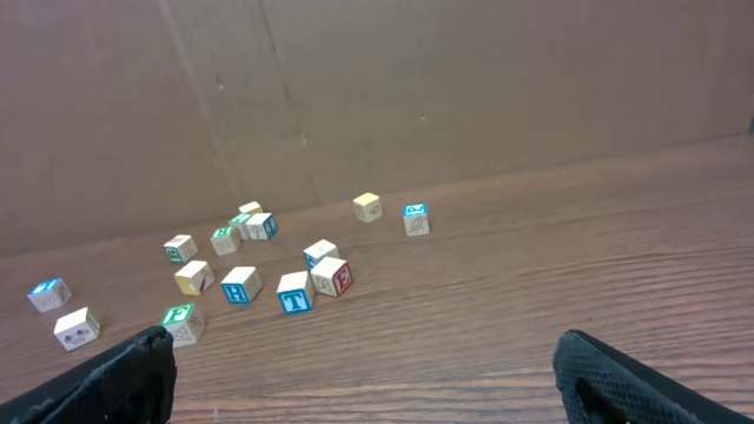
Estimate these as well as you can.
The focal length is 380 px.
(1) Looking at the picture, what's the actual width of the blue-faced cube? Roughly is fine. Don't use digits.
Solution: four centimetres
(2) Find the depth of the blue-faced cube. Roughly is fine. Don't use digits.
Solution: forty centimetres
